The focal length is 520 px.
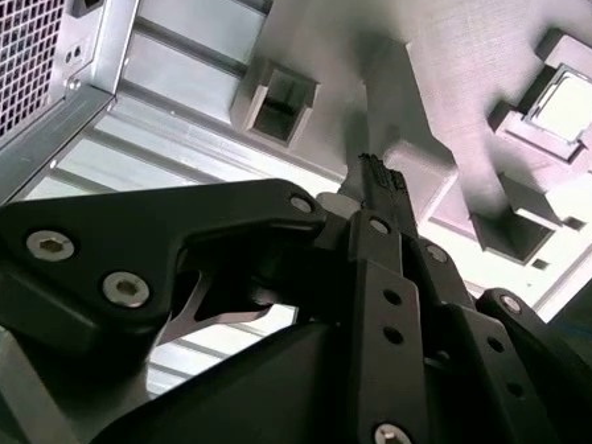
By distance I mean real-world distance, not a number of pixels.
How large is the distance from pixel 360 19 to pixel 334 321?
229 millimetres

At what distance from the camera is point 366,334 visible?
0.081m

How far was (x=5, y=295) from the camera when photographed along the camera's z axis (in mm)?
74

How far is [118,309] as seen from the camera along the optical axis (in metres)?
0.073

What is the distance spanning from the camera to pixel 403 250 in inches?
4.92

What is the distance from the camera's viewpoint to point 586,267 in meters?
0.373

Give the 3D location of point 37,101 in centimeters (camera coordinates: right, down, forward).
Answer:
(-12.1, -5.7, 25.3)

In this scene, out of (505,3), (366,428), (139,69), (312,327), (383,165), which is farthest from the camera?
(139,69)

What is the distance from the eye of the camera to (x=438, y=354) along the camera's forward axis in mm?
99

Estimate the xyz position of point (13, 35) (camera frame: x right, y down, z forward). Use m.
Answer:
(-0.106, -0.071, 0.204)

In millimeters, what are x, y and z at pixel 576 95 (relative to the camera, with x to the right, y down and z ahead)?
(158, -71, 282)

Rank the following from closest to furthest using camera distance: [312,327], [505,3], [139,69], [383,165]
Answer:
[312,327] → [383,165] → [505,3] → [139,69]

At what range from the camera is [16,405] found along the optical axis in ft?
0.258

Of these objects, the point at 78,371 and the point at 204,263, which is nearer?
the point at 78,371

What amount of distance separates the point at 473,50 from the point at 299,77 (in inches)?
3.91

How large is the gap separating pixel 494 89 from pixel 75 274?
0.918 ft

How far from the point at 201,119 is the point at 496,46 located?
7.10 inches

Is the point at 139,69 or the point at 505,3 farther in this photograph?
the point at 139,69

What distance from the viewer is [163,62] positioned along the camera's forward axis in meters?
0.313

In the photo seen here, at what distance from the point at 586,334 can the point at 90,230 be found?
69.20 inches

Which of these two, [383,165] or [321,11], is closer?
[383,165]

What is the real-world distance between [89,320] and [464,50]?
0.892 feet

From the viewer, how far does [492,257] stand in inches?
14.77
